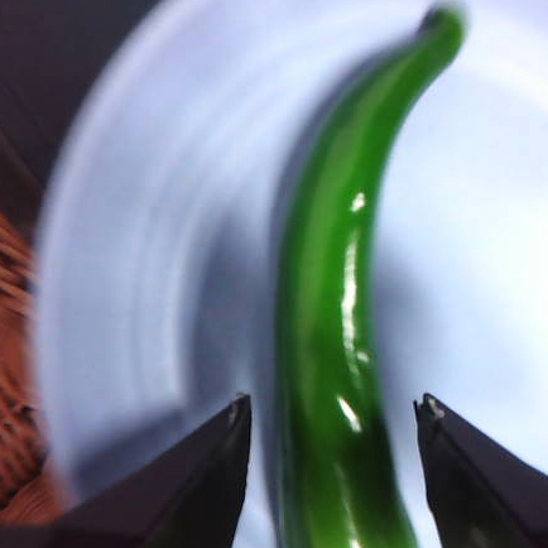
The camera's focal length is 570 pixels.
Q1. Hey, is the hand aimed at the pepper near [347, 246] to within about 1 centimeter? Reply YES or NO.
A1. NO

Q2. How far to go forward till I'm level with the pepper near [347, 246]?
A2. 2.0 inches

